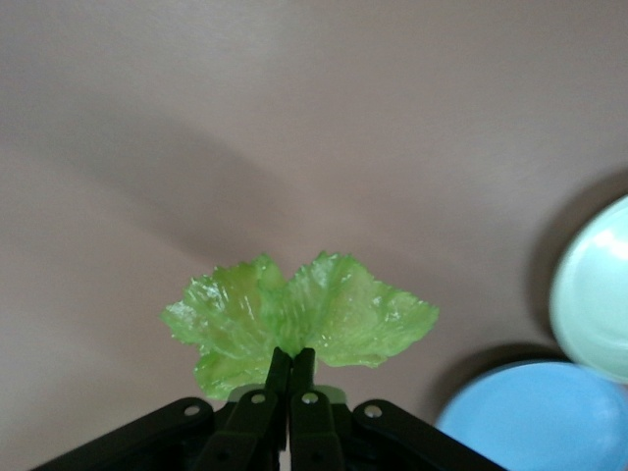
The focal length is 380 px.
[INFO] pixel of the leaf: x=294, y=320
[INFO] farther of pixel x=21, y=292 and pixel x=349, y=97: pixel x=21, y=292
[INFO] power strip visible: NO
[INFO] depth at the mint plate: 340 millimeters
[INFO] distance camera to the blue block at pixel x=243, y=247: not in the image
